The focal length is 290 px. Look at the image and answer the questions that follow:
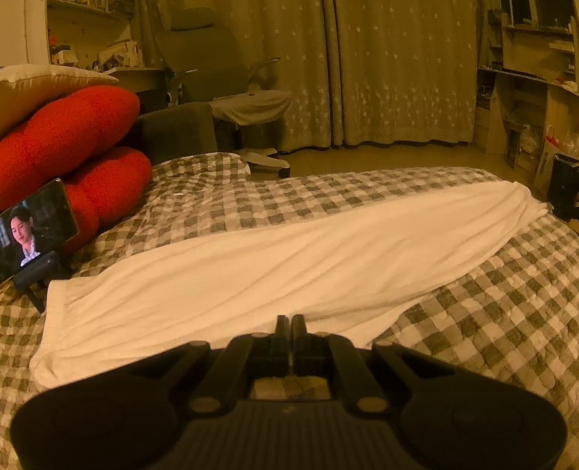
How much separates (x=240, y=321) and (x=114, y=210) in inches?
12.24

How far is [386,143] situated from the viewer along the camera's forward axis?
6.017 feet

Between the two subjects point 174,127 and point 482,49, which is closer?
point 174,127

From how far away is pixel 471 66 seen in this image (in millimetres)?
1554

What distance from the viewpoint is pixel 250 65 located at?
1525mm

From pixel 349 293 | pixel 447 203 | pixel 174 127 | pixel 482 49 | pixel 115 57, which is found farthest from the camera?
pixel 482 49

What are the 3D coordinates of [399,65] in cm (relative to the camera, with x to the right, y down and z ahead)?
(72.8, -114.3, 157.2)

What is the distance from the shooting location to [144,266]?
253mm

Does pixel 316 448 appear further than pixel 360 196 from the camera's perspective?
No

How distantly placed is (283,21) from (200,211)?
1.67 meters

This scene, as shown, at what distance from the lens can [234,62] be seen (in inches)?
56.81

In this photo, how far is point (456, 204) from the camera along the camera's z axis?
31.5 centimetres

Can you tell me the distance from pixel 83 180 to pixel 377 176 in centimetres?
46.4

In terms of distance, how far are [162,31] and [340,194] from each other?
5.127ft

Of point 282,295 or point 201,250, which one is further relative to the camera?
point 201,250

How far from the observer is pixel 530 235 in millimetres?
257

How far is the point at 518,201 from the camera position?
0.32 m

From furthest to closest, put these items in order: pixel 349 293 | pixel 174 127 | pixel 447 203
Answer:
pixel 174 127, pixel 447 203, pixel 349 293

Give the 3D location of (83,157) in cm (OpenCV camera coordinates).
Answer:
(-31.9, -12.7, 35.0)

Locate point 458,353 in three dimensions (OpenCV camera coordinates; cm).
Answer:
(11.9, 8.1, 16.3)

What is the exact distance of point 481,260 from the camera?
231 mm

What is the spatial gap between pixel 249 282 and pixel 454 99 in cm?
219.3

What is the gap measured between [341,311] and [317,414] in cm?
15.2
